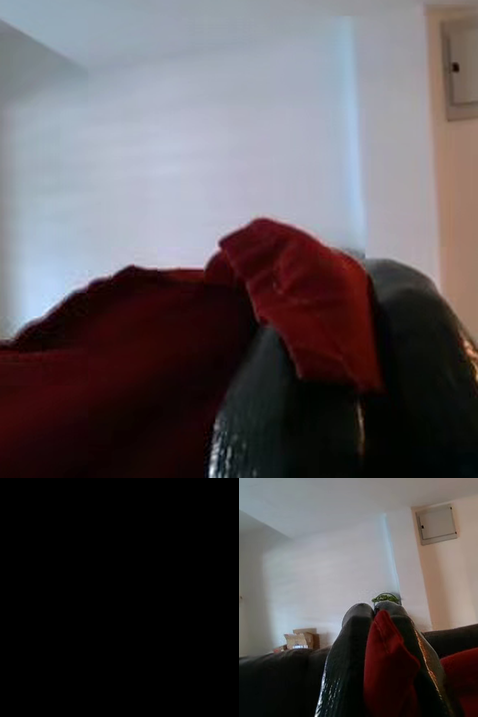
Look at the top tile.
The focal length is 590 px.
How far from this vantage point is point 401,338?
0.218 ft

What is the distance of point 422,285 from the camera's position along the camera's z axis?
0.250ft

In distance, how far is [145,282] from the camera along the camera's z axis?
0.389 ft

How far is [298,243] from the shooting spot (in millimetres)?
87

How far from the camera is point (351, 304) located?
73mm

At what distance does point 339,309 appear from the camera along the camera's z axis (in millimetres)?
71
